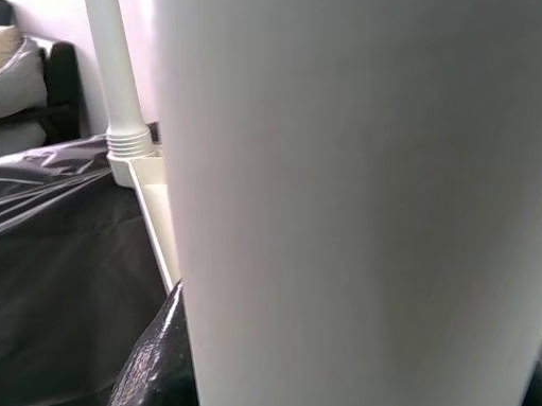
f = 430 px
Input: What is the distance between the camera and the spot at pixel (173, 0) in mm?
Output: ~47 millimeters.
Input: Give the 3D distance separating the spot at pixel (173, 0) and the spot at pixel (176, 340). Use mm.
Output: ~47 millimeters.
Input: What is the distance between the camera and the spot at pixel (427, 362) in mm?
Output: ~55 millimeters.
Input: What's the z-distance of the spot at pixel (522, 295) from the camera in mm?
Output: ~54 millimeters.
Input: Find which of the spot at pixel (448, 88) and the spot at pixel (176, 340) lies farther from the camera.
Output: The spot at pixel (176, 340).
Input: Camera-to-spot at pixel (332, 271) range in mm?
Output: ~51 millimeters.
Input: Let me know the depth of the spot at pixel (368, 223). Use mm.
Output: ~48 millimeters.
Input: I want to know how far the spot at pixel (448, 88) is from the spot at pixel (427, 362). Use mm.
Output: ~35 millimeters.
